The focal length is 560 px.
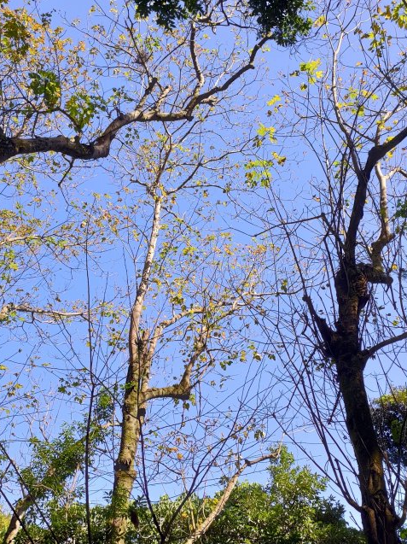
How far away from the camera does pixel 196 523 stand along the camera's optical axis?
6151 mm

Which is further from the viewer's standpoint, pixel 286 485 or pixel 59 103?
pixel 286 485

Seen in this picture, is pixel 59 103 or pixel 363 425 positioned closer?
pixel 363 425

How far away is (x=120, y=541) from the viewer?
19.3 feet

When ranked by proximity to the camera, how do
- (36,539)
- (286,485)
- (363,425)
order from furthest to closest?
(286,485), (36,539), (363,425)

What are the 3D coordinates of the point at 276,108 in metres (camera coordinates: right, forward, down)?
(0.70, 5.51, -1.58)

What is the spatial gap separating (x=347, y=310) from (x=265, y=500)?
188 inches

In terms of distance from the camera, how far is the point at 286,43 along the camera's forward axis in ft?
16.5

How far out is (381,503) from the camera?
10.3ft

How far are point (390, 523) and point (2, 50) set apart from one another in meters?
5.56

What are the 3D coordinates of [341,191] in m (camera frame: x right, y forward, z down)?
(0.83, 3.49, -0.49)

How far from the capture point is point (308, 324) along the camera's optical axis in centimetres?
365

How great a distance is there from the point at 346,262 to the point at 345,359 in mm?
640

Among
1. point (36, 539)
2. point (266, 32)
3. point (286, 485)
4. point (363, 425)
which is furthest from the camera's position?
point (286, 485)

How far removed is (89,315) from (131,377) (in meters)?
3.52

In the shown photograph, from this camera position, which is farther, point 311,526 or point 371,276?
point 311,526

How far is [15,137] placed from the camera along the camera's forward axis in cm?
524

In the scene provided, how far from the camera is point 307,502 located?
302 inches

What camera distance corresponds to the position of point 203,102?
7.47m

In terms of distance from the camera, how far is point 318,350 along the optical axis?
3.63 metres

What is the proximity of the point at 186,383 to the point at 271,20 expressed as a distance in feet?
15.2

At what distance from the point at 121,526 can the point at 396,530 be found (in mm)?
3686

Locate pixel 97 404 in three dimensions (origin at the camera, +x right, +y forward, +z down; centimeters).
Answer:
(-107, 560, 133)
